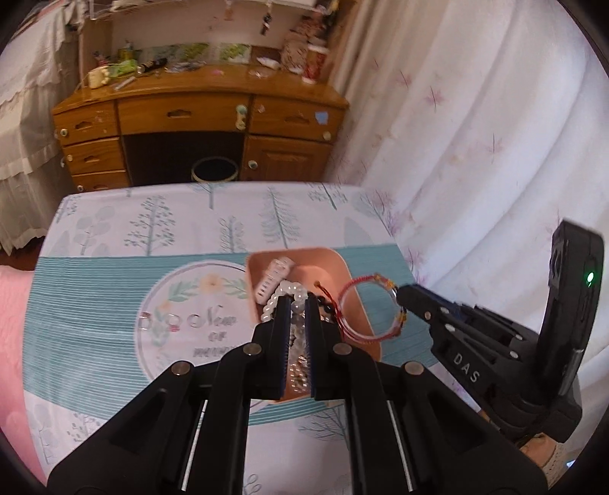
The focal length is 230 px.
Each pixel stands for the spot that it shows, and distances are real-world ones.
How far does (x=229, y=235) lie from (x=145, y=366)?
0.22m

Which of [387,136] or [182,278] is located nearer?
[182,278]

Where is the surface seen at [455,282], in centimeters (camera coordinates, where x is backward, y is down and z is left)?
(-39.0, 8.7, -31.6)

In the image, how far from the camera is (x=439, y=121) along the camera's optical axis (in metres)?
0.42

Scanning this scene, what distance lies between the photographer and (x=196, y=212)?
356 millimetres

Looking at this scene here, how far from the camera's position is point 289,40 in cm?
82.6

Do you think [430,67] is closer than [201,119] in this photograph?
Yes

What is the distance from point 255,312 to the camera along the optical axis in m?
0.24

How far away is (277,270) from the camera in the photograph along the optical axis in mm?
261

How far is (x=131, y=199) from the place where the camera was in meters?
0.34

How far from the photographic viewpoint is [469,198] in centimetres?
37.0

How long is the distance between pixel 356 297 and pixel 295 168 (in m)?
0.75

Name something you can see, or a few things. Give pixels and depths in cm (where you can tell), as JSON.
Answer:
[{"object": "white curtain", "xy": [475, 133], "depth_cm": 33.4}, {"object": "bin", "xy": [215, 171], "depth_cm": 102.9}, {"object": "wooden desk", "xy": [198, 110], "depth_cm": 64.9}, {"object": "red cord bracelet", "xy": [361, 280]}, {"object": "white clip", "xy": [273, 278], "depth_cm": 25.6}, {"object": "pearl bracelet", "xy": [289, 291]}]

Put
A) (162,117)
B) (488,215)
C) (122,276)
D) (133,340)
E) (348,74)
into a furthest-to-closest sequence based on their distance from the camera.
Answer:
1. (348,74)
2. (162,117)
3. (488,215)
4. (122,276)
5. (133,340)

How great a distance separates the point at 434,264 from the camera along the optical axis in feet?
1.64

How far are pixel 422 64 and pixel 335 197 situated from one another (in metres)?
0.42

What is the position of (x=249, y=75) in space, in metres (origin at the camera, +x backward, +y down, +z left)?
(-0.740, -0.637, 0.192)

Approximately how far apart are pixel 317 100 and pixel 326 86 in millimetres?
228
